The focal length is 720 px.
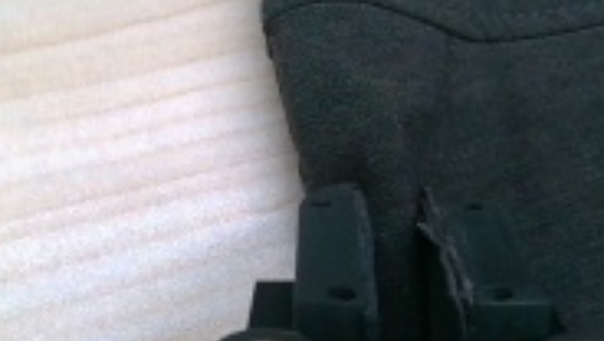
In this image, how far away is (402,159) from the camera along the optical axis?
10.8 cm

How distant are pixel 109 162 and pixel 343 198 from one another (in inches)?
1.90

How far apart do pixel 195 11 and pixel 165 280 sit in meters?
0.057

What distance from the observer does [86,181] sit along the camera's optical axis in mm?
124

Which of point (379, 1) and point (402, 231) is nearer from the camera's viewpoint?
point (402, 231)

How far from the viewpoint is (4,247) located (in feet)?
0.384

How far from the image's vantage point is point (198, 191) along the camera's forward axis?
0.124 meters

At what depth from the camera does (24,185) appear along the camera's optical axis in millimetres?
123

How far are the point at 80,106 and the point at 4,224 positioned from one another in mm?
26

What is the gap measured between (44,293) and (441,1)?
0.287ft

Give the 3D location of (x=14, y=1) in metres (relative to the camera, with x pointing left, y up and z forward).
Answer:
(0.056, 0.033, 0.143)

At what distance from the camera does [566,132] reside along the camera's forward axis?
0.121 metres

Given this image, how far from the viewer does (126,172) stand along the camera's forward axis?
0.410 ft

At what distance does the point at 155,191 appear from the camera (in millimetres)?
123

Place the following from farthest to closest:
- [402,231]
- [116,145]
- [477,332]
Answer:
[116,145], [402,231], [477,332]

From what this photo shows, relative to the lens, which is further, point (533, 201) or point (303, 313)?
point (533, 201)

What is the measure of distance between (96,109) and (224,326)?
0.047 meters

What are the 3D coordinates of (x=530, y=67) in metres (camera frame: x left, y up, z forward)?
(-0.042, 0.019, 0.129)

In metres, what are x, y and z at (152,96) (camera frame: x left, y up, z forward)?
(0.027, 0.013, 0.133)

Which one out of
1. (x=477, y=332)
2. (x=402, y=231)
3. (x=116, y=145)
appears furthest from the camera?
(x=116, y=145)

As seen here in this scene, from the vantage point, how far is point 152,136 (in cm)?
12.9

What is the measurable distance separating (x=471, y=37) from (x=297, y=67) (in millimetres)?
36

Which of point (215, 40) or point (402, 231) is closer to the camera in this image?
point (402, 231)
